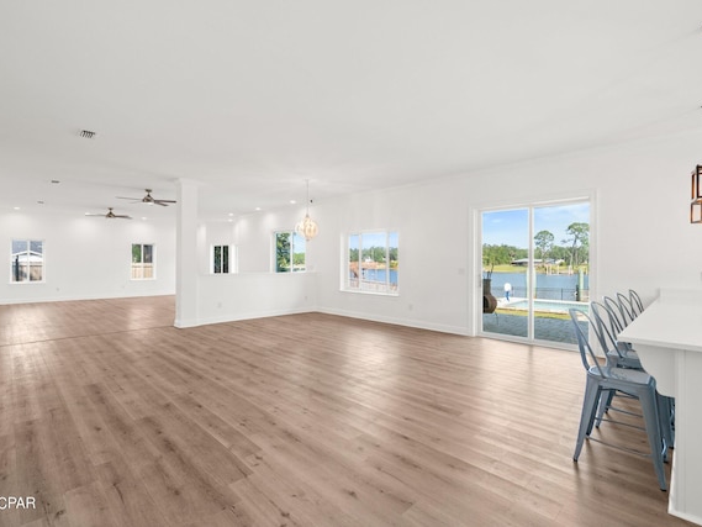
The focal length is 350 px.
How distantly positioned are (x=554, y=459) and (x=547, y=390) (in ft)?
4.68

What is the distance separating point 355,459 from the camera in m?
2.36

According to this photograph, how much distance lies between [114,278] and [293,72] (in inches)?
485

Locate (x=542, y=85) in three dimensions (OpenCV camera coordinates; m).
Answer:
(1.70, -1.58, 3.19)

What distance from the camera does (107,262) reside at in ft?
39.6

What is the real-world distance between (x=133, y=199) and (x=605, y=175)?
9.73 meters

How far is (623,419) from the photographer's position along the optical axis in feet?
10.2

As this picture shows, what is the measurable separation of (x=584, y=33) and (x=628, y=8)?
0.26m

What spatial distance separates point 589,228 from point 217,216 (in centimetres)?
1130

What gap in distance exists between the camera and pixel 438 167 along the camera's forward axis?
19.7 feet

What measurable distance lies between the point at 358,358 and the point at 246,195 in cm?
552

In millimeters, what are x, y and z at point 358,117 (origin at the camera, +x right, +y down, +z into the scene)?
(76, -1607, 3898)

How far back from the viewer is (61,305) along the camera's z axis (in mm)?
10158

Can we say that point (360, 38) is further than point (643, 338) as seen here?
Yes

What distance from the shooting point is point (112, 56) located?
8.67ft

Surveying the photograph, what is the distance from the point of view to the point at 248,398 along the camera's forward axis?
342 cm

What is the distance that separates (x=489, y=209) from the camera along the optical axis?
20.3ft

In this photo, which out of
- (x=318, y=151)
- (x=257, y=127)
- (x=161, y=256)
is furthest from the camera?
(x=161, y=256)

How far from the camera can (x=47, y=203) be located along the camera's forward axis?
938 centimetres

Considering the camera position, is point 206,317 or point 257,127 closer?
point 257,127

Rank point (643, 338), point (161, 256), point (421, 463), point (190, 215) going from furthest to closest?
point (161, 256) > point (190, 215) > point (421, 463) > point (643, 338)

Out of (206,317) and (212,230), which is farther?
(212,230)

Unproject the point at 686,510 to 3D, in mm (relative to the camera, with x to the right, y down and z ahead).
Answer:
(1719, 1266, 1860)
